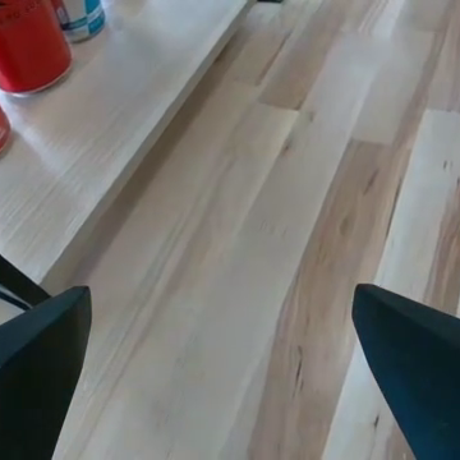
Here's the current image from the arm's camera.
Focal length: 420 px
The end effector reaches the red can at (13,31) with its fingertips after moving 131 mm to the left, 90 mm up and 217 mm forward.
